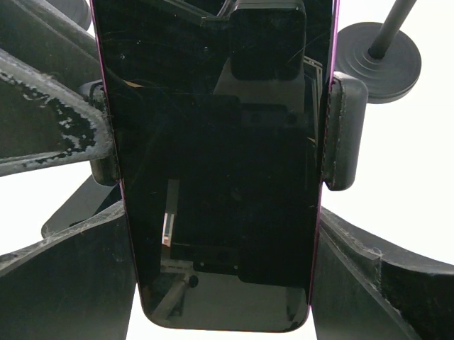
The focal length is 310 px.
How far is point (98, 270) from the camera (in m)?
0.090
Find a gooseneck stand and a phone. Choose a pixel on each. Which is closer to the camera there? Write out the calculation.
Gooseneck stand: pixel (377, 51), depth: about 34.8 cm
Phone: pixel (216, 65), depth: about 8.8 cm
Compare the depths: 8.8 < 34.8
Answer: phone
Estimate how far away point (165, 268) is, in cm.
11.8
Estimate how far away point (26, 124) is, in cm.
7.9
